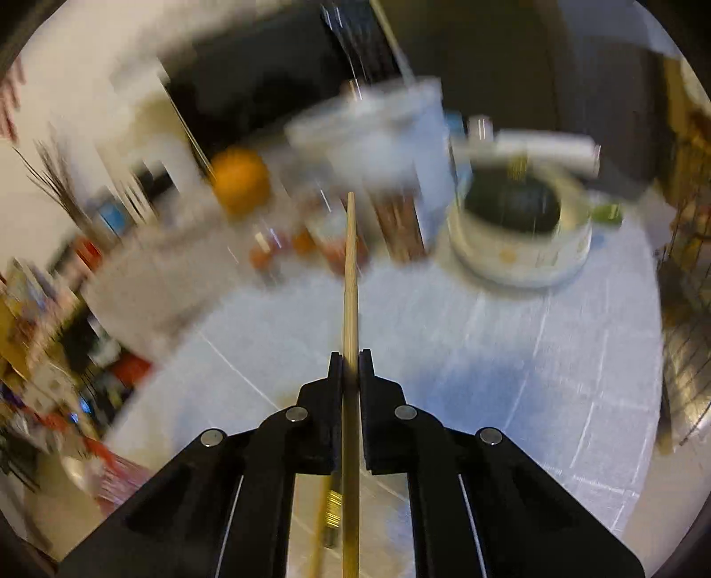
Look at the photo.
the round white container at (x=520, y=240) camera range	195 mm
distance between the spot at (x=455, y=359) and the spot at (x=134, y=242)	712 mm
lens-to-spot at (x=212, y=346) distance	368 mm
